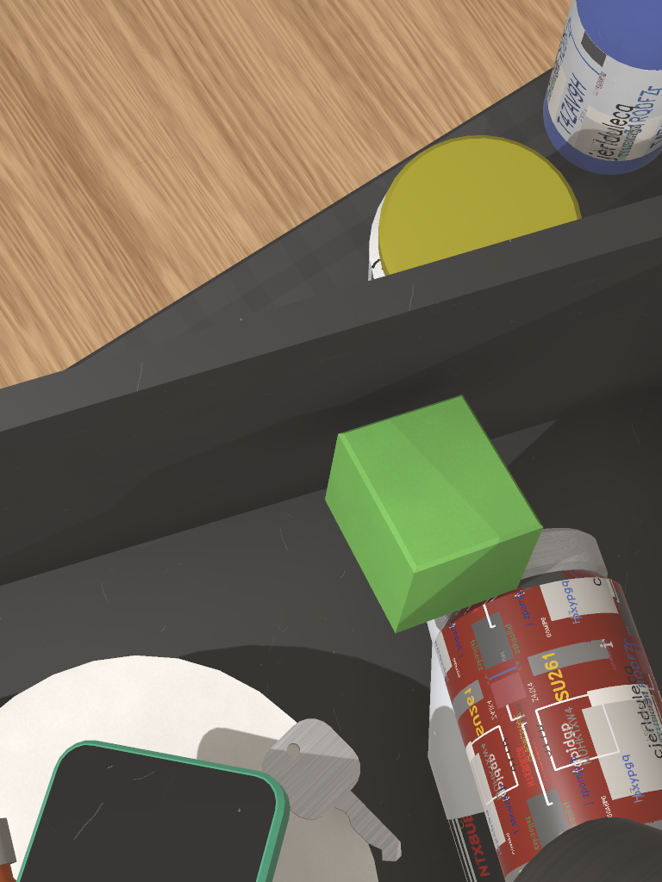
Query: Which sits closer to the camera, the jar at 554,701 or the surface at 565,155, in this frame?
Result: The jar at 554,701.
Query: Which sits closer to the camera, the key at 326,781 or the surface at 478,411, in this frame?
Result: The key at 326,781.
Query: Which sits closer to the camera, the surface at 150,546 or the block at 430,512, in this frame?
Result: The block at 430,512.
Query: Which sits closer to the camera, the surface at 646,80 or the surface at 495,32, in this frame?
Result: The surface at 646,80.
